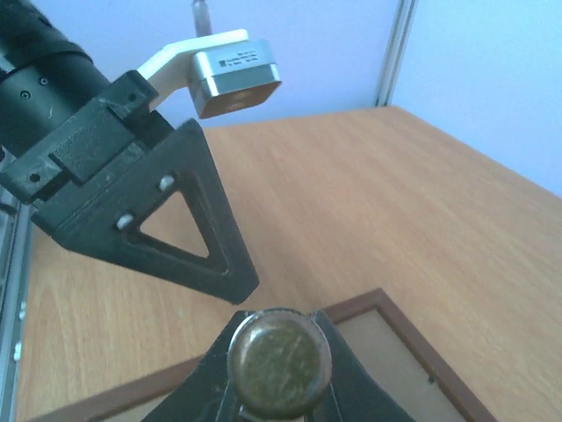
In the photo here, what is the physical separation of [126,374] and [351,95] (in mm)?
699

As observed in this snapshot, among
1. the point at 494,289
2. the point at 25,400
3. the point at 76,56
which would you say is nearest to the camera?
the point at 76,56

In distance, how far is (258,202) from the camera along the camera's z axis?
1.491 ft

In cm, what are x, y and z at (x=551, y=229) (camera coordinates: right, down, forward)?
(36.1, 2.8, 45.2)

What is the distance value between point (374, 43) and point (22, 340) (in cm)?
76.2

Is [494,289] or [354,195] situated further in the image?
[354,195]

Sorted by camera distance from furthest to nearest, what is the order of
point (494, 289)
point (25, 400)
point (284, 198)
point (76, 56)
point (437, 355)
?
point (284, 198)
point (494, 289)
point (437, 355)
point (25, 400)
point (76, 56)

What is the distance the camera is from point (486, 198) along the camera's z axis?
504mm

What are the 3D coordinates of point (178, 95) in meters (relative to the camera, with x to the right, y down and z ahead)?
(-0.176, -0.199, 0.607)

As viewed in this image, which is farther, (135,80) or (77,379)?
(77,379)

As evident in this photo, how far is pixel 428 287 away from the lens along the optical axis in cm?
35.9

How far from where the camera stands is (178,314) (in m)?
0.313

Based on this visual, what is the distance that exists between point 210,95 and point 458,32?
636 mm

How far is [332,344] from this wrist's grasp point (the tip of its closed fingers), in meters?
0.028

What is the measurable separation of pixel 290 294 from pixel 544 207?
1.364 feet

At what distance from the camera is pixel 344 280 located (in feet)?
1.177

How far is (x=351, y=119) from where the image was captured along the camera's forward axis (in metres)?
0.702

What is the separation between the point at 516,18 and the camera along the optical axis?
1.728 ft

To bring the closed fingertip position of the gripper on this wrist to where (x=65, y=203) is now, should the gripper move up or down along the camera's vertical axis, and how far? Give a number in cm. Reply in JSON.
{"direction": "up", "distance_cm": 3.6}

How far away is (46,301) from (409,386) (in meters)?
0.324

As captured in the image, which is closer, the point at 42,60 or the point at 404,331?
the point at 42,60

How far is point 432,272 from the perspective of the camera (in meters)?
0.377

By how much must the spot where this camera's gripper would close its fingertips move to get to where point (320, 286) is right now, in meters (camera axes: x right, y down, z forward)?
(0.042, 0.045, 0.256)

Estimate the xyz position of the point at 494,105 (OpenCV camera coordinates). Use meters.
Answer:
(0.372, -0.176, 0.587)

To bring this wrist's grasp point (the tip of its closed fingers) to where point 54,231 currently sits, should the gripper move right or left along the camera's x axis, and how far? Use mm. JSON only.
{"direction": "left", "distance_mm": 78}

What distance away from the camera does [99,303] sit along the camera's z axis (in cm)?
31.5

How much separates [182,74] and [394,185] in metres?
0.409
